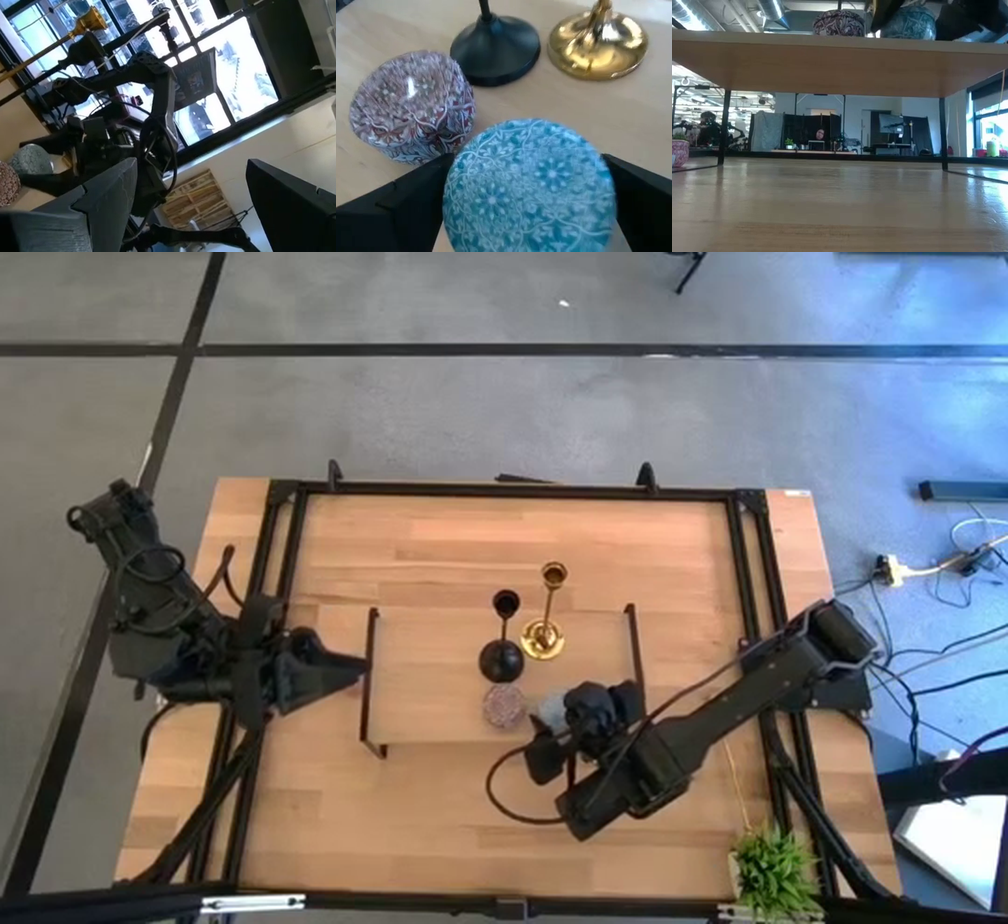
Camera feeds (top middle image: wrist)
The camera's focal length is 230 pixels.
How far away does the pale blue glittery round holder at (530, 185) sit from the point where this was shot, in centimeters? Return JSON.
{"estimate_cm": 7.7}
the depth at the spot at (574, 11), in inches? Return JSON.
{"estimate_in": 7.3}
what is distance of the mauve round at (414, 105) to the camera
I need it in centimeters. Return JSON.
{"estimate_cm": 11.0}
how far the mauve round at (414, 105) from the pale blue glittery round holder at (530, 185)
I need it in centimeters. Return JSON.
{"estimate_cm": 6.9}
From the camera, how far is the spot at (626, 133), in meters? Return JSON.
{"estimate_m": 0.125}
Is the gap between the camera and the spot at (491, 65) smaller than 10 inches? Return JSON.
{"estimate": true}
